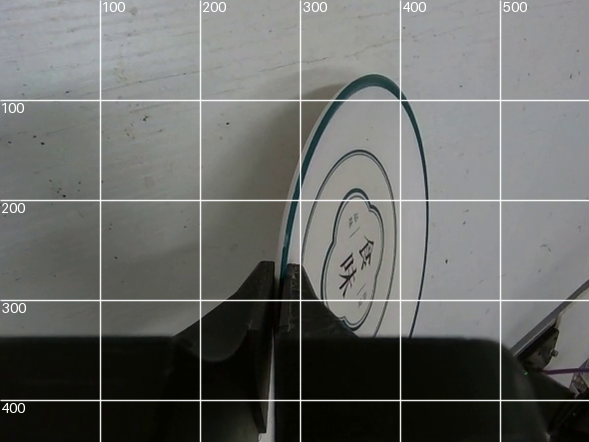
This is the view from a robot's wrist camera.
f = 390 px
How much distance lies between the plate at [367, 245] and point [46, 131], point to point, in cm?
15.2 cm
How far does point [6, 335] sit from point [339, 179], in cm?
14.9 cm
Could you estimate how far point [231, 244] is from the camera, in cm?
19.4 cm
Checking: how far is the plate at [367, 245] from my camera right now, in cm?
20.9 cm
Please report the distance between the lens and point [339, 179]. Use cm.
17.7 cm
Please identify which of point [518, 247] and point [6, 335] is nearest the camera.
Point [6, 335]
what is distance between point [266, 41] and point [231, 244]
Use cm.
9.4 cm
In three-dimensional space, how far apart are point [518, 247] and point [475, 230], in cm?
9.8 cm
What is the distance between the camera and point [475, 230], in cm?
32.8 cm
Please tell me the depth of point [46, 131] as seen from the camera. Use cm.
13.5 cm
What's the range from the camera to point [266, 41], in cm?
16.8 cm
